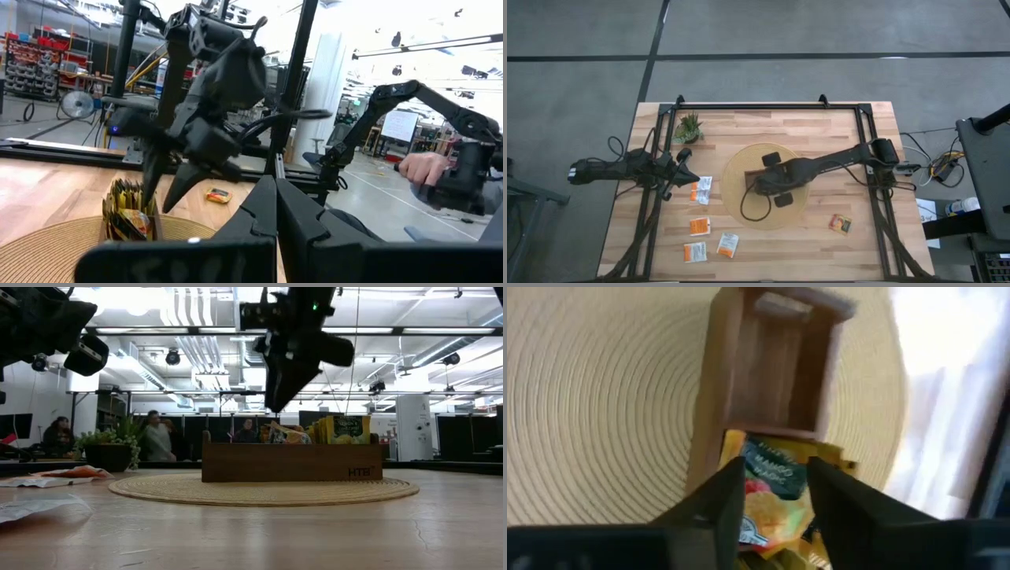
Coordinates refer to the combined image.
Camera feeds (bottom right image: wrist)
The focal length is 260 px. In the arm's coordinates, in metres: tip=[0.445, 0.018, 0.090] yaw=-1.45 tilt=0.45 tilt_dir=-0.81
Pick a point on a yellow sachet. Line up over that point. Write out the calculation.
Yellow sachet: pixel (766, 493)
Going straight down, the gripper lands at: (749, 453)
Offset right in the picture ≈ 0.008 m
Offset up in the picture ≈ -0.022 m
Picture right, in the arm's axes = (cos(yaw), sin(yaw)) = (cos(-1.45), sin(-1.45)) = (0.121, -0.993)
Picture up, in the arm's axes = (-sin(yaw), cos(yaw)) = (0.993, 0.121)
Move = offset right * picture right + offset up * picture up = 0.008 * (0.121, -0.993) + (-0.022) * (0.993, 0.121) = (-0.021, -0.011) m
New position = tip + move = (0.445, 0.018) + (-0.021, -0.011) = (0.424, 0.007) m
Length of the move = sqrt((-0.021)^2 + (-0.011)^2) = 0.024 m
Lined up to begin with (within 0.02 m)? 0.024 >= 0.02, so no
